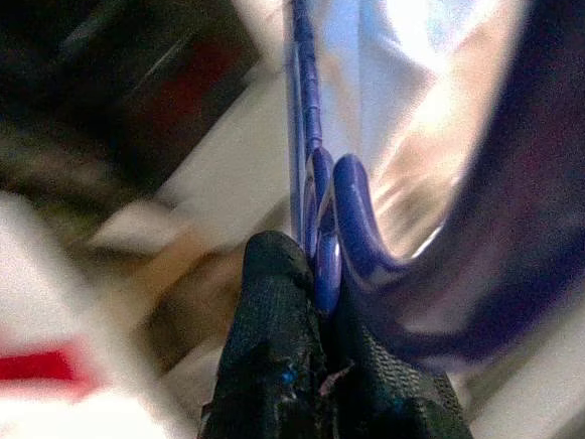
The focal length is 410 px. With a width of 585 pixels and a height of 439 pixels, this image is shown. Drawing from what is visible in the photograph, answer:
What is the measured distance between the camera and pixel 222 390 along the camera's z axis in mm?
60

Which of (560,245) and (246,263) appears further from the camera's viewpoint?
(246,263)

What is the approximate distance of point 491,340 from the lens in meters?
0.056

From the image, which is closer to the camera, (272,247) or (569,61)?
(569,61)

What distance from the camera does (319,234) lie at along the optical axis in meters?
0.082

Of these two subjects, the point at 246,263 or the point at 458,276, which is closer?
the point at 458,276

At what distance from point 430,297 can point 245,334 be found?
2.8cm

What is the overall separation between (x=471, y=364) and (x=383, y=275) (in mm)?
18

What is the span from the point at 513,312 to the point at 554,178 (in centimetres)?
1.7

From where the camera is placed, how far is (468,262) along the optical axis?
5.5 cm

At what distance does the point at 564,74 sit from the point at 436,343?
3.9 centimetres

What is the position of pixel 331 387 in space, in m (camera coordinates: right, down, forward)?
(0.006, 0.027, 0.067)

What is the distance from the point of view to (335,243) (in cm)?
7.8

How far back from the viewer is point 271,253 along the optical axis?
0.253 ft

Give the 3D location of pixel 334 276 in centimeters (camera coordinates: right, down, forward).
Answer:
(0.8, 1.0, 7.5)

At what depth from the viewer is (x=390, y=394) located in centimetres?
6.2

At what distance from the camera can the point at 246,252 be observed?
8.3 cm

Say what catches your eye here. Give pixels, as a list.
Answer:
- blue wire hanger (307,166)
